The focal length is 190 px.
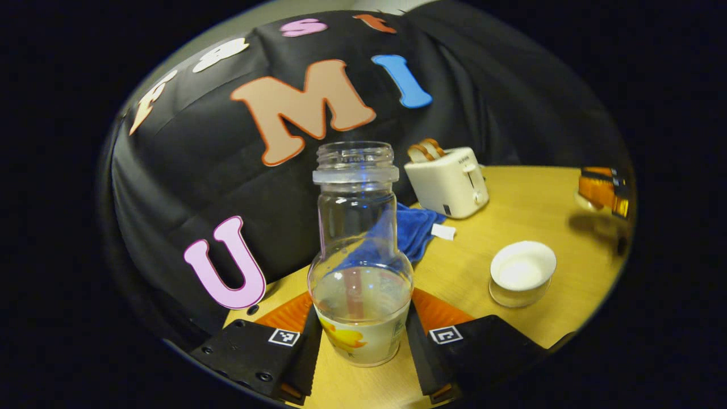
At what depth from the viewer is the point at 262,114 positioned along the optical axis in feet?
1.308

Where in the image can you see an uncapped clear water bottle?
(360,267)

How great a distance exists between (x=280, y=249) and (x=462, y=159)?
621 millimetres

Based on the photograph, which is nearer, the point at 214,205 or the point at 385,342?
the point at 385,342

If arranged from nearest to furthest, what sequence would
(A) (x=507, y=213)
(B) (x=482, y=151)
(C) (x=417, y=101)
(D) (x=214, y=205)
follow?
1. (A) (x=507, y=213)
2. (D) (x=214, y=205)
3. (C) (x=417, y=101)
4. (B) (x=482, y=151)

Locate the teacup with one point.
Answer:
[523, 271]

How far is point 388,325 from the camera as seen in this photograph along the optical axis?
0.085 m

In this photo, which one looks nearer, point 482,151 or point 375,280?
point 375,280

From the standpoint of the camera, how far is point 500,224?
31.1 cm

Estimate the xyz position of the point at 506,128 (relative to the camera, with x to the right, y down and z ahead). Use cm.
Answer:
(69.0, -44.2, 60.9)

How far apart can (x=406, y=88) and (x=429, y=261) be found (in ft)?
2.239

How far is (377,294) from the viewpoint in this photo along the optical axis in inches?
3.31

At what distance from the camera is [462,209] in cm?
39.3

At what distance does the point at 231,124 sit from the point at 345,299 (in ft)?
1.990

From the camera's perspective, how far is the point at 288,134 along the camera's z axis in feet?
1.482

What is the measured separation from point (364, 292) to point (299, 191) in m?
0.512

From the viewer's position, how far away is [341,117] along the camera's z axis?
0.506 m

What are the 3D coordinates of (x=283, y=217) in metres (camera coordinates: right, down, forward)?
(-0.265, 0.033, 0.541)

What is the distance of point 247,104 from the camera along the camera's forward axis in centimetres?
37.3
